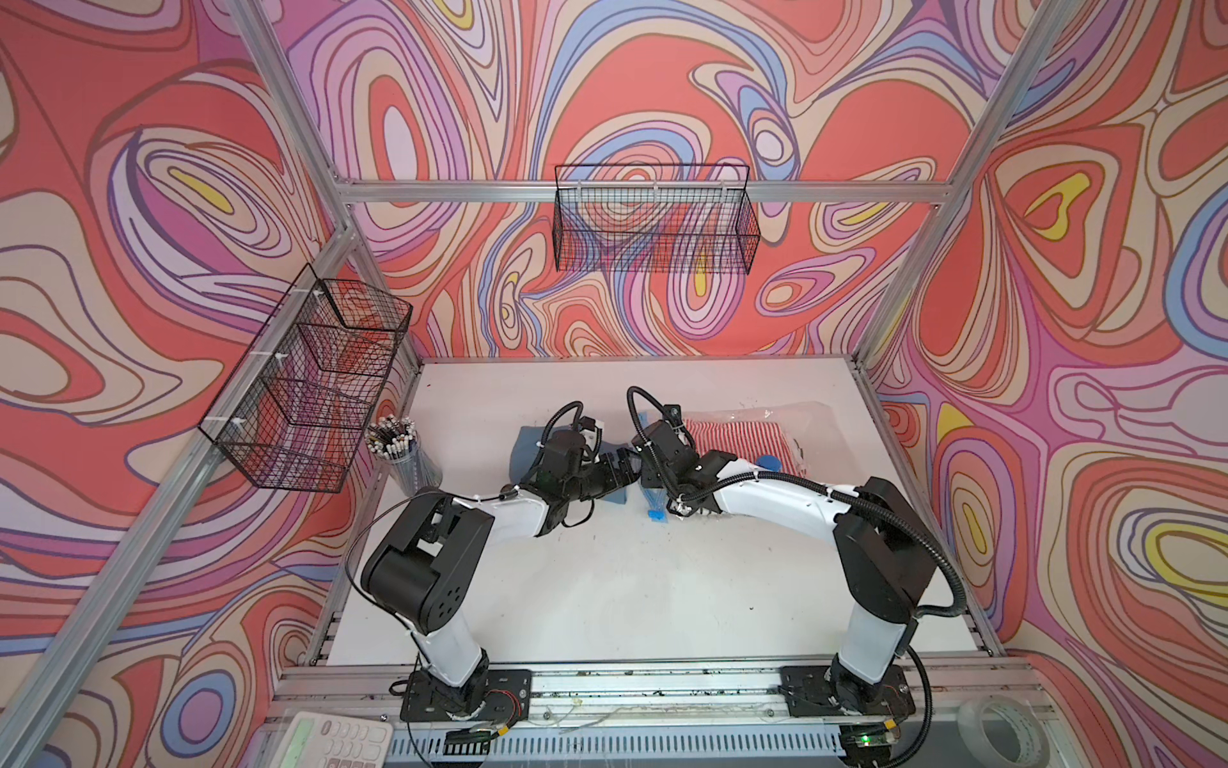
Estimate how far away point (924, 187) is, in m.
0.911
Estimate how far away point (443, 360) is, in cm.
125.8
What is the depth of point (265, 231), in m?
0.748
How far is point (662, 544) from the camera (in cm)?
91.6
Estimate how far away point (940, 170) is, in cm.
90.0
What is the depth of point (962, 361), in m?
0.900
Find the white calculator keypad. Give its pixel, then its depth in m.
(310, 733), 0.691 m
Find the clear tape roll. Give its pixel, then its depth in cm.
(998, 731), 72.2 cm
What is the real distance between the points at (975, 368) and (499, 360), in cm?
105.8
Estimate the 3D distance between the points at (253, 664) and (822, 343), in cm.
134.3
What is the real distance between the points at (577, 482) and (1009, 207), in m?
0.874
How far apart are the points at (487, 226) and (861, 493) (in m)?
0.859
